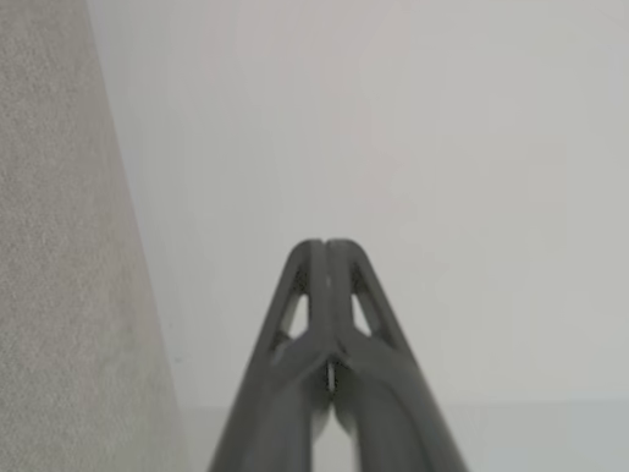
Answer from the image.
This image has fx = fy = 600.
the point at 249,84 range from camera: 23in
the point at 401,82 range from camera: 22in
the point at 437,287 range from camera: 28in
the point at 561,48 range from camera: 21in
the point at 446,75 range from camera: 22in
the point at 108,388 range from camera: 14in
